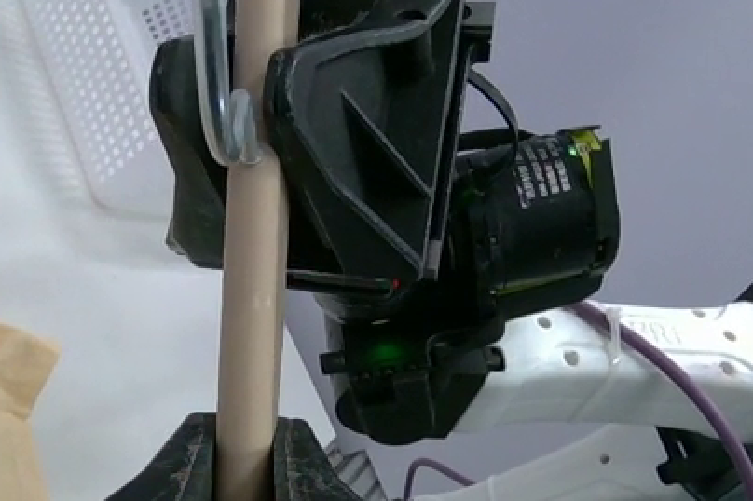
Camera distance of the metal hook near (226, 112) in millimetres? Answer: 127 mm
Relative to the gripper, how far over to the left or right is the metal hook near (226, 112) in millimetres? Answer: left: 3 mm
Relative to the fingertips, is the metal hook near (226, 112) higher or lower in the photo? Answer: higher
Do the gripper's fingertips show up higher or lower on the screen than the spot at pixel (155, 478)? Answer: higher
